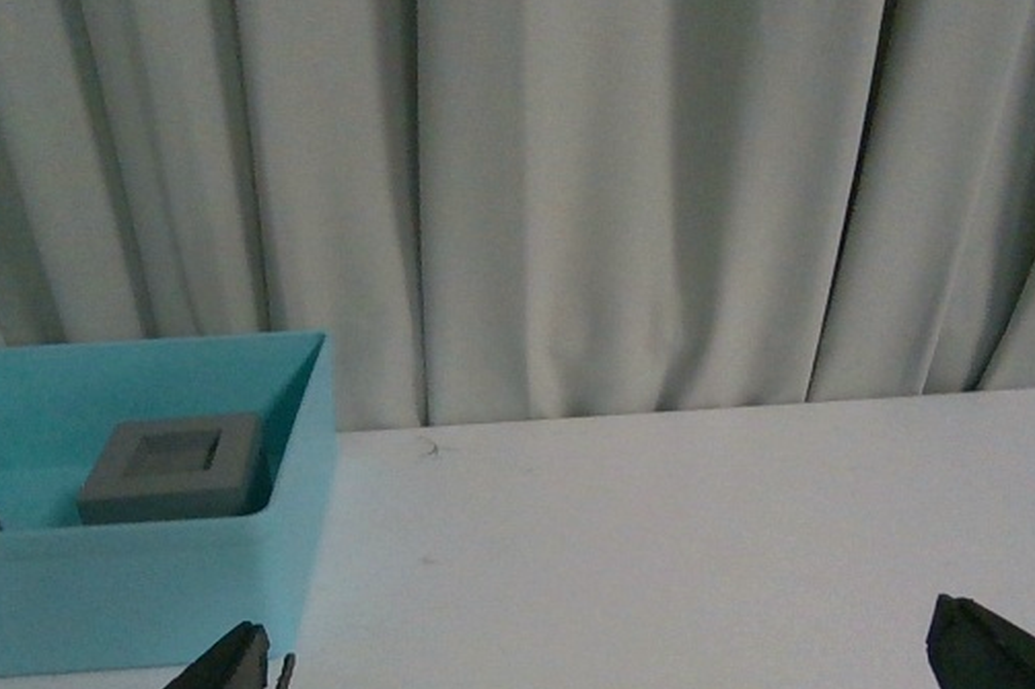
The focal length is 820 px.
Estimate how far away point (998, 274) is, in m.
0.66
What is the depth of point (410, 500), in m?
0.59
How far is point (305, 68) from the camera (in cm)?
52.0
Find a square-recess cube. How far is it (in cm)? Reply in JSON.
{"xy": [163, 467], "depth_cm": 47.8}
